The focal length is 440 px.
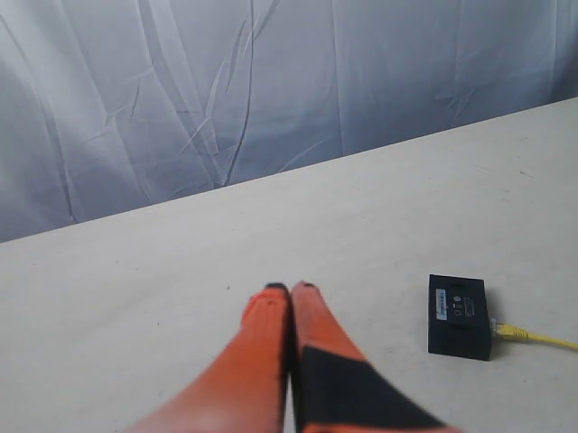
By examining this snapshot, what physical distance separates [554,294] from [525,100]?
626 millimetres

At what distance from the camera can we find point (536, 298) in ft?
1.520

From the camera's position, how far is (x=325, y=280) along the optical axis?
514 millimetres

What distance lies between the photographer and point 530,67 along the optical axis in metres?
0.922

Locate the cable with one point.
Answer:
(532, 336)

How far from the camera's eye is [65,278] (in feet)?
1.837

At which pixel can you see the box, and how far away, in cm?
(459, 316), 41.9 cm

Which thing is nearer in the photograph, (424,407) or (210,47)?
(424,407)

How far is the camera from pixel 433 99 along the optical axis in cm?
89.5

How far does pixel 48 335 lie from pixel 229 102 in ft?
1.514

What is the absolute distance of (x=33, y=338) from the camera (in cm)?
48.2

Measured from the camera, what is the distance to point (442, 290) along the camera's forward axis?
0.447 m

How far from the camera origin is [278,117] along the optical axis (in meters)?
0.822

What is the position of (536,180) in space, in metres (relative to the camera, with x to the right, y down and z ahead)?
(0.357, -0.023, 0.644)

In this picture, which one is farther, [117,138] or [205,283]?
[117,138]

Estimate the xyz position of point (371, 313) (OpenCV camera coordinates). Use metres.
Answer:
(0.088, 0.123, 0.467)

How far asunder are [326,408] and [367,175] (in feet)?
2.128

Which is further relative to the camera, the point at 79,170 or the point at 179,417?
the point at 79,170

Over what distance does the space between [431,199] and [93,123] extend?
1.777 feet
